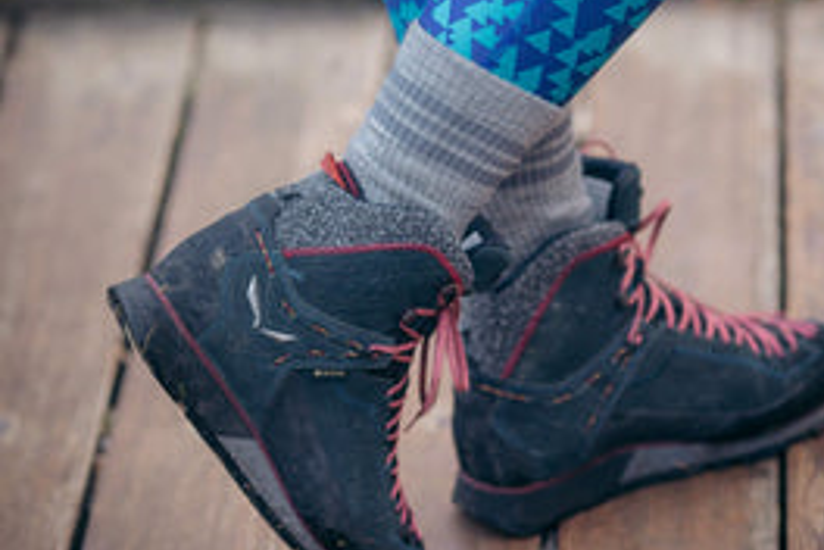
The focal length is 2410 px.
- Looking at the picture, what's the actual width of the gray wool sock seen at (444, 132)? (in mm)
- Probably around 120 mm.
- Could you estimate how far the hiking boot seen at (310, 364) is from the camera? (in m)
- Somewhere near 1.473 m.
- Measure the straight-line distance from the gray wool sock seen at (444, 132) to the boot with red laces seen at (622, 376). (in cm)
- It comes to 30.8 cm.
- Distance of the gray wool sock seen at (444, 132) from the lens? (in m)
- Somewhere near 1.438 m.
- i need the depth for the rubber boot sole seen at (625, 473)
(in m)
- About 1.677 m.
